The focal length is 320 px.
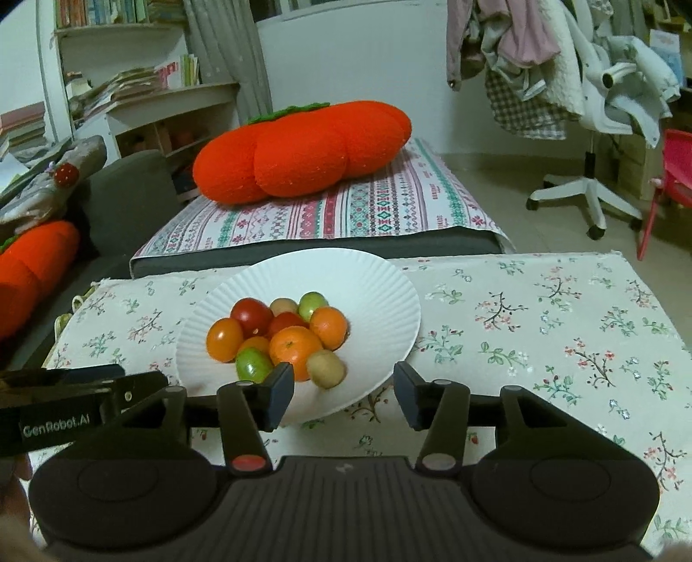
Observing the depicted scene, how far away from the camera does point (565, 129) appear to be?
30.35 inches

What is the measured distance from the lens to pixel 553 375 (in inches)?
8.44

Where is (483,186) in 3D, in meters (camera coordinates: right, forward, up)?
(0.684, 1.410, 0.522)

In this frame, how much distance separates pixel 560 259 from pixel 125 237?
707mm

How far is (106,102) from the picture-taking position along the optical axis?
2.387 feet

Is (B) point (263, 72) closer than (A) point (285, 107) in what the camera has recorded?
Yes

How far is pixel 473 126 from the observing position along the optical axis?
1505mm

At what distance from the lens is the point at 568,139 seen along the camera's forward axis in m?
1.339

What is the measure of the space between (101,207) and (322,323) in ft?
1.689

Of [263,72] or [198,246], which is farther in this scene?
[263,72]

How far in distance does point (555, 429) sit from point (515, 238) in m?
1.117

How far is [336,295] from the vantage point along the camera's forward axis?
316mm

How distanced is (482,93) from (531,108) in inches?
29.77

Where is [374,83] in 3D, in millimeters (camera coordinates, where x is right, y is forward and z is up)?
(169, 1485, 1150)

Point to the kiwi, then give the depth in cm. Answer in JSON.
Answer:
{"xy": [326, 368], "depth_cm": 21.2}

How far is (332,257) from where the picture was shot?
0.335m

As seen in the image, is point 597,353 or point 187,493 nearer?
point 187,493

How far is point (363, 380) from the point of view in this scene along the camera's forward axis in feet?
0.690
